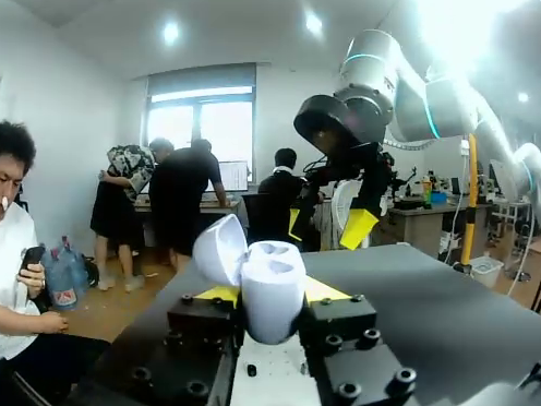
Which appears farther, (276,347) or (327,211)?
(327,211)

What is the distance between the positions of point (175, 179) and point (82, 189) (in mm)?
1586

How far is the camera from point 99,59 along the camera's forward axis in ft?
6.074

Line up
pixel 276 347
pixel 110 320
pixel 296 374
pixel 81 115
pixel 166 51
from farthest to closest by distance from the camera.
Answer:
pixel 166 51 → pixel 81 115 → pixel 110 320 → pixel 276 347 → pixel 296 374

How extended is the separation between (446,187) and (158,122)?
3.905 m

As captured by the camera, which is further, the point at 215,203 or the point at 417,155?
the point at 417,155

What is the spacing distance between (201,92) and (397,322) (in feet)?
10.933

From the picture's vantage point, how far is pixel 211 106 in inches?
114.87

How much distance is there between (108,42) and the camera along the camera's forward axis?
5.309 ft

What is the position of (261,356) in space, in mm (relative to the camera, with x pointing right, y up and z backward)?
(-12, -192, -240)

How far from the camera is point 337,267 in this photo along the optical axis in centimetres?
54.4

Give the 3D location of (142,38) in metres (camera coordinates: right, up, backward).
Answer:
(-1.454, 1.819, -1.782)

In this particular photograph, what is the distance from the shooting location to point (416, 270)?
0.461 meters

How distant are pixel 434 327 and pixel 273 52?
3045mm

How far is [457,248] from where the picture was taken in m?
1.366

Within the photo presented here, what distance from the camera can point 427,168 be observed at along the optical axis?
2.707 meters

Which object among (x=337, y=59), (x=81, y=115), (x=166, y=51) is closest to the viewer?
(x=81, y=115)

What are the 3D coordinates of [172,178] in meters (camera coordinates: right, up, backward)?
(-0.676, 0.164, -1.484)

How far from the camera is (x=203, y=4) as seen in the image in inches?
58.63

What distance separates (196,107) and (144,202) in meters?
1.517

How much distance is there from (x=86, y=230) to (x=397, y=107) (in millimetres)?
3005

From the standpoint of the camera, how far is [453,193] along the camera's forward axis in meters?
2.403

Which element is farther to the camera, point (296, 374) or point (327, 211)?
point (327, 211)
